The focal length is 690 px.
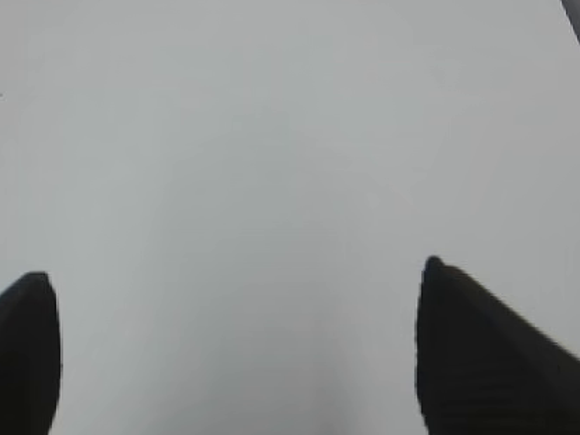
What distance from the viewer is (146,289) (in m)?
0.351

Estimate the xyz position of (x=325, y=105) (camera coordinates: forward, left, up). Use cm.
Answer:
(43.6, -2.2, 7.1)

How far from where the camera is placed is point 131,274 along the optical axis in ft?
1.161

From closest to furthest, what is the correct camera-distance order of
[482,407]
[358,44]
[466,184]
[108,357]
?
[482,407]
[108,357]
[466,184]
[358,44]

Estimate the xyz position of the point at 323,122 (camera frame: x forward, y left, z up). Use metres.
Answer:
(0.428, -0.021, 0.059)

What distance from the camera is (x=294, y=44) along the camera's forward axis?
464 millimetres

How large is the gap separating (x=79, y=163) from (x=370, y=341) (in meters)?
0.188

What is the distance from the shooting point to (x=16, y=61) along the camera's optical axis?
1.389ft

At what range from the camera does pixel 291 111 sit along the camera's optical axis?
1.410 ft

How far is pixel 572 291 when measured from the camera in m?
0.384

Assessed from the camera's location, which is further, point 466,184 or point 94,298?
point 466,184

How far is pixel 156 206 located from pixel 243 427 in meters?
0.127

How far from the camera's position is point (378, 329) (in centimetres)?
35.7

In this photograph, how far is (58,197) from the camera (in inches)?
14.70

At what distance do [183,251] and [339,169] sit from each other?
0.107 m

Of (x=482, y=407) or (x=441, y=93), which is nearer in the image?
(x=482, y=407)

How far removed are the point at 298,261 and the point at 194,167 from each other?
0.083m

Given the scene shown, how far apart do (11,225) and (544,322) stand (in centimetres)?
28.3

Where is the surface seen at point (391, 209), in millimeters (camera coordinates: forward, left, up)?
(398, -58, 5)

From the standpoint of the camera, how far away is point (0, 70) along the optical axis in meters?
0.417

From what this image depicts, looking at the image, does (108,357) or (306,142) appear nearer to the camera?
(108,357)

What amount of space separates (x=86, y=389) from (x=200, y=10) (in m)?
0.272

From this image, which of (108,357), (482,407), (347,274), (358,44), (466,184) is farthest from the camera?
(358,44)
